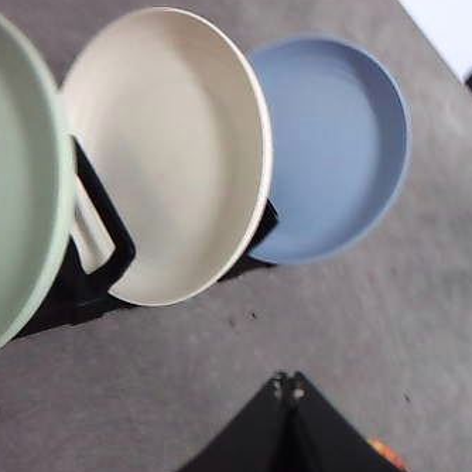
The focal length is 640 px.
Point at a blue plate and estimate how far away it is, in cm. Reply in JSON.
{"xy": [335, 102], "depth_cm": 55.4}
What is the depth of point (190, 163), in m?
0.447
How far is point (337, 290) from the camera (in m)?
0.626
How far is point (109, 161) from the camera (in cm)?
48.2
